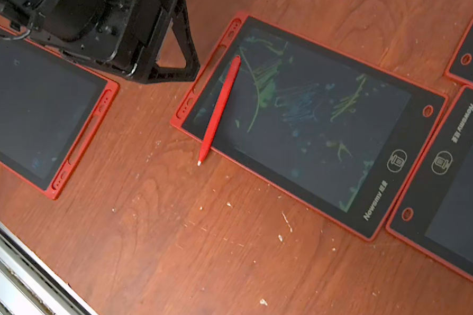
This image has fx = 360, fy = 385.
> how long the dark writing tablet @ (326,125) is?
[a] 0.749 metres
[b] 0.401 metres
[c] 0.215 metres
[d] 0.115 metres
c
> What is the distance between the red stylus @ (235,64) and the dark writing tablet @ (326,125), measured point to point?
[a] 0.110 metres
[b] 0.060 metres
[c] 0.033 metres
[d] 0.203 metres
a
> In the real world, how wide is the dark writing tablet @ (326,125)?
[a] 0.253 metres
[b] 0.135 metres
b
